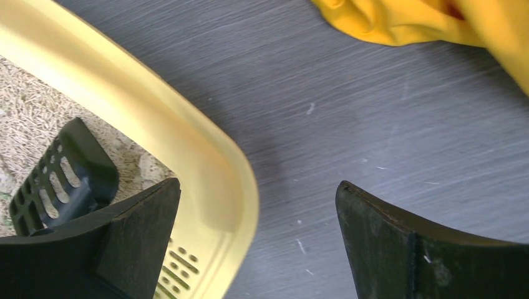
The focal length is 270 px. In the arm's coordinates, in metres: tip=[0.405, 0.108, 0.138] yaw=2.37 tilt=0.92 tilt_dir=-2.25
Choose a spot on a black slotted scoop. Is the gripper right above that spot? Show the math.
Black slotted scoop: pixel (68, 188)
Where the gripper would land: (272, 175)
Error right in the image ≈ -0.153 m
Error up in the image ≈ -0.006 m
Image right, in the arm's axes = (cos(yaw), sin(yaw)) = (cos(2.37), sin(2.37)) = (-0.717, 0.697)
Image up, in the arm's axes = (-sin(yaw), cos(yaw)) = (-0.697, -0.717)
Move = error right * image right + error up * image up = -0.153 * (-0.717, 0.697) + (-0.006) * (-0.697, -0.717) = (0.114, -0.102) m
New position = tip + move = (0.405, 0.108) + (0.114, -0.102) = (0.519, 0.006) m
Length of the move = sqrt(0.114^2 + (-0.102)^2) = 0.153 m
Lined up (within 0.02 m)? 0.153 >= 0.02, so no
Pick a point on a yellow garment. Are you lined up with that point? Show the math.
Yellow garment: pixel (481, 23)
Where the gripper would land: (272, 175)
Error right in the image ≈ 0.158 m
Error up in the image ≈ 0.113 m
Image right, in the arm's axes = (cos(yaw), sin(yaw)) = (cos(2.37), sin(2.37)) = (-0.717, 0.697)
Image up, in the arm's axes = (-sin(yaw), cos(yaw)) = (-0.697, -0.717)
Move = error right * image right + error up * image up = 0.158 * (-0.717, 0.697) + 0.113 * (-0.697, -0.717) = (-0.192, 0.029) m
New position = tip + move = (0.405, 0.108) + (-0.192, 0.029) = (0.213, 0.137) m
Length of the move = sqrt((-0.192)^2 + 0.029^2) = 0.194 m
Lined up (within 0.02 m)? 0.194 >= 0.02, so no
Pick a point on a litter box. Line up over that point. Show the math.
Litter box: pixel (52, 43)
Where the gripper would land: (272, 175)
Error right in the image ≈ -0.123 m
Error up in the image ≈ 0.085 m
Image right, in the arm's axes = (cos(yaw), sin(yaw)) = (cos(2.37), sin(2.37)) = (-0.717, 0.697)
Image up, in the arm's axes = (-sin(yaw), cos(yaw)) = (-0.697, -0.717)
Move = error right * image right + error up * image up = -0.123 * (-0.717, 0.697) + 0.085 * (-0.697, -0.717) = (0.029, -0.147) m
New position = tip + move = (0.405, 0.108) + (0.029, -0.147) = (0.434, -0.039) m
Length of the move = sqrt(0.029^2 + (-0.147)^2) = 0.150 m
Already lined up (within 0.02 m)? 0.150 >= 0.02, so no
